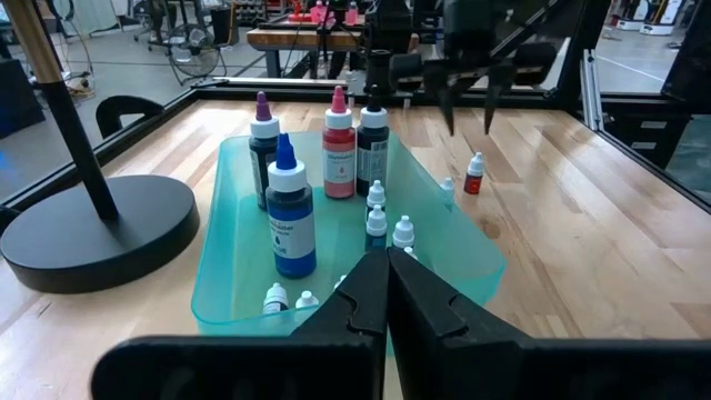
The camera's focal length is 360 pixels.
**In terms of depth, which comes first from the camera: the blue-filled bottle at pixel <291, 211> or the red-filled bottle at pixel <339, 152>?**
The blue-filled bottle

**Planning a pinch grasp: is the blue-filled bottle at pixel <291, 211> narrower than the 5.2 cm finger gap?**
Yes

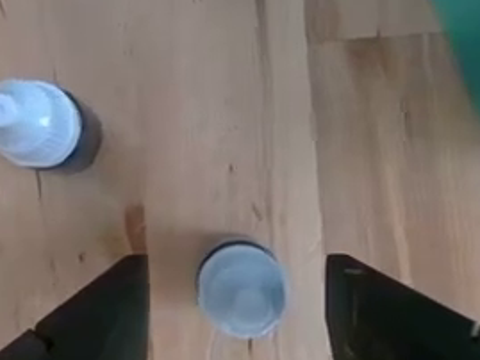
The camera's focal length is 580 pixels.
**Planning a pinch grasp: is the pale blue cap at pixel <241, 291> narrower than the 4 cm finger gap?**
Yes

